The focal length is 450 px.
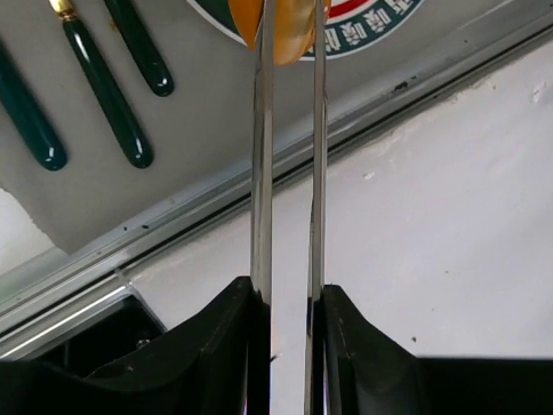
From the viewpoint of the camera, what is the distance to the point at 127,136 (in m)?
0.265

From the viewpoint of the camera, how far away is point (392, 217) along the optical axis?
37.9 cm

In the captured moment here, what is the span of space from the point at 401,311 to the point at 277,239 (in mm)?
175

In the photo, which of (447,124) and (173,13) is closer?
(173,13)

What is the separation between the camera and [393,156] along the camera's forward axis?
0.353 m

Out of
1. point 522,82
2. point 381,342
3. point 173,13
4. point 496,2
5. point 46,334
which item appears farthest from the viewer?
point 522,82

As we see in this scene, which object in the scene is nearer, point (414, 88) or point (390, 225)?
point (414, 88)

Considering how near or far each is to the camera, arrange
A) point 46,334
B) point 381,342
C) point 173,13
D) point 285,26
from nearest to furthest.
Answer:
point 381,342 → point 285,26 → point 173,13 → point 46,334

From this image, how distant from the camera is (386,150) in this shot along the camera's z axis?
13.70 inches

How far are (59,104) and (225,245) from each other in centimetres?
13.8

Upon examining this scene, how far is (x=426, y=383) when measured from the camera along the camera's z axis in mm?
34

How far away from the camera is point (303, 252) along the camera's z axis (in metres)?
0.358

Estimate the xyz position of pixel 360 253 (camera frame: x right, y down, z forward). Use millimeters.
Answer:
(73, 40, 382)

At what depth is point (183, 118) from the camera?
27.8 cm

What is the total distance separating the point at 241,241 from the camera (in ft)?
1.090

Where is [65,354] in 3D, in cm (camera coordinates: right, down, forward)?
(-14.6, 10.3, 31.3)

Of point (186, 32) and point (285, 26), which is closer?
point (285, 26)

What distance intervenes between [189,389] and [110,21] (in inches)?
8.84

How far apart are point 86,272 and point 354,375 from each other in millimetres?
266

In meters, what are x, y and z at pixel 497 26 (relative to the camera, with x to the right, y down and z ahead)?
(0.172, -0.140, 0.345)

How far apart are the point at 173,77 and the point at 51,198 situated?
0.325 ft

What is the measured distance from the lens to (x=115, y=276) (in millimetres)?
303

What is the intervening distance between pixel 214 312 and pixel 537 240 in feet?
1.568
